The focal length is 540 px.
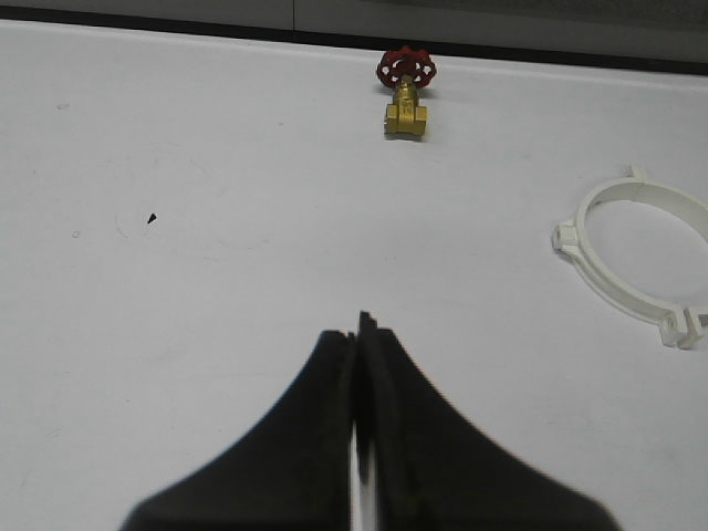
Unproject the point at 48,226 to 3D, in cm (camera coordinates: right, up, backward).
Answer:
(-21.7, 1.0, -38.6)

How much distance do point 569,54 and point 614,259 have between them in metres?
0.25

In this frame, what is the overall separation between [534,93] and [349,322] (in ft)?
1.00

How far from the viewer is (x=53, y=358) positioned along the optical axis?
32.9cm

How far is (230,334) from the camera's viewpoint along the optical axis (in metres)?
0.35

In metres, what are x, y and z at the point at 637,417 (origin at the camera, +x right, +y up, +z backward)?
(0.173, -0.108, -0.335)

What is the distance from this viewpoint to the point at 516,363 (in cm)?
35.0

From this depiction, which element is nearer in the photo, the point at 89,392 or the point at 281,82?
the point at 89,392

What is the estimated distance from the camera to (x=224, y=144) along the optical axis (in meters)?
0.45

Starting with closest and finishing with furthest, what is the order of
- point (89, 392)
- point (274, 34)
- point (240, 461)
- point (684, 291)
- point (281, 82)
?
point (240, 461)
point (89, 392)
point (684, 291)
point (281, 82)
point (274, 34)

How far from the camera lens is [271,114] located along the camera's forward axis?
0.47 m

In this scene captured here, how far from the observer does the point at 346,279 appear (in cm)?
38.0

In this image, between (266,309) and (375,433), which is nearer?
(375,433)

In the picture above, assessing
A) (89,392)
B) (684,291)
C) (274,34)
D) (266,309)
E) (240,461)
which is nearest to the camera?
(240,461)

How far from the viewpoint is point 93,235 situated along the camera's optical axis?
1.262 ft

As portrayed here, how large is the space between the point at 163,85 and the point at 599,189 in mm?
379

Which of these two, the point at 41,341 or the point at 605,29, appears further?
the point at 605,29

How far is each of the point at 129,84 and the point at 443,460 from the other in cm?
49.4

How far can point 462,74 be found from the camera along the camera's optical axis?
1.735ft

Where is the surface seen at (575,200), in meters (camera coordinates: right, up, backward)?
(0.178, 0.032, -0.440)

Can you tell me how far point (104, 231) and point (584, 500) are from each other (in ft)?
1.27

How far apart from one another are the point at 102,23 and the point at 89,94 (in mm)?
106

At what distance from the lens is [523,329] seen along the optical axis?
366mm
